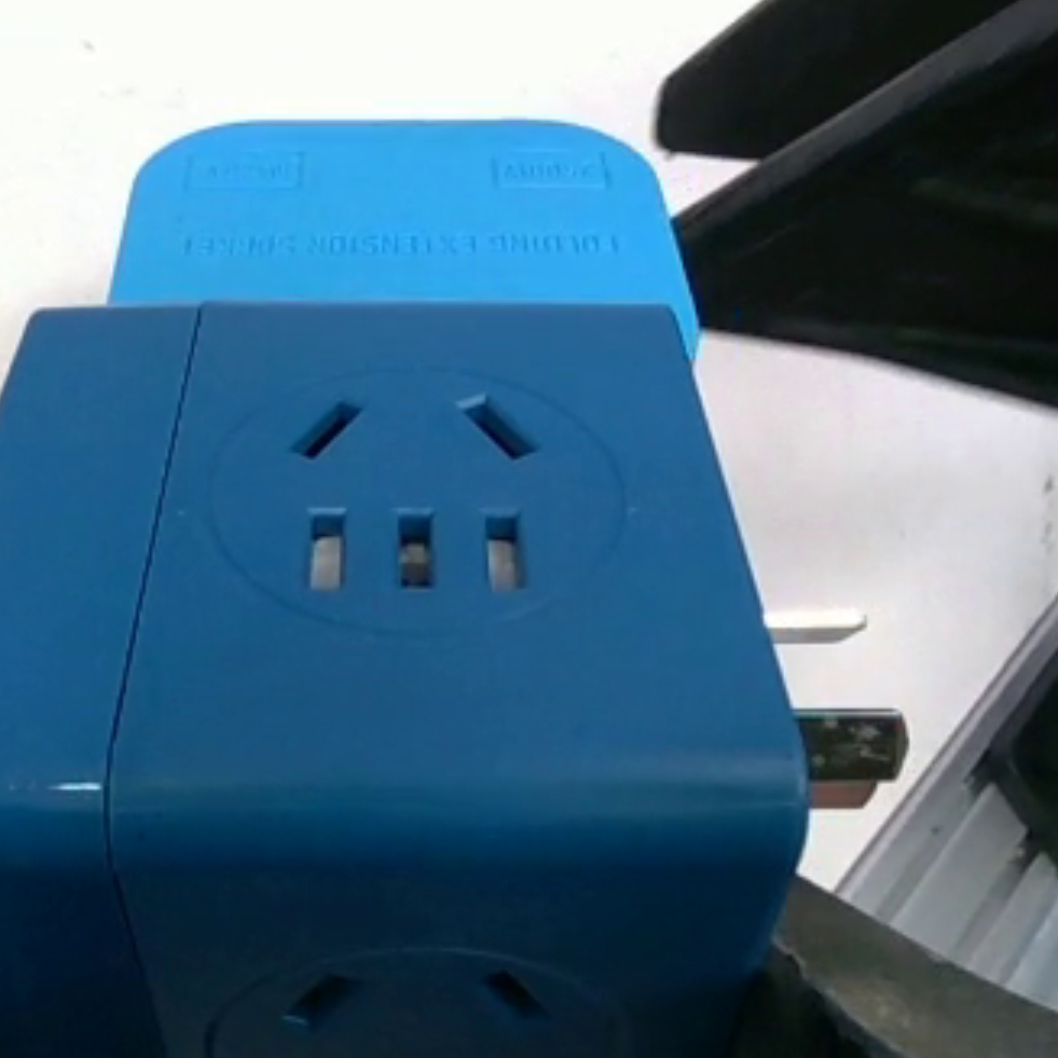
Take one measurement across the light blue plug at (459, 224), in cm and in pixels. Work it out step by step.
Physical span ≈ 6.5 cm
Edge pixels: (132, 194), (673, 244)
Span in pixels = sqrt((673 - 132)^2 + (244 - 194)^2) = 543 px
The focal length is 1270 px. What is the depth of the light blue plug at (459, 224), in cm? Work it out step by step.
Depth = focal length * physical span / span in pixels = 1270 * 6.5 / 543 = 15.2 cm
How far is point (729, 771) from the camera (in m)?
0.080
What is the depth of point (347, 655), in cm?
8.6
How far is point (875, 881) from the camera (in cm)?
39.7
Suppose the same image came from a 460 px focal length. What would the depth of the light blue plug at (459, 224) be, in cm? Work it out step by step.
Depth = focal length * physical span / span in pixels = 460 * 6.5 / 543 = 5.5 cm
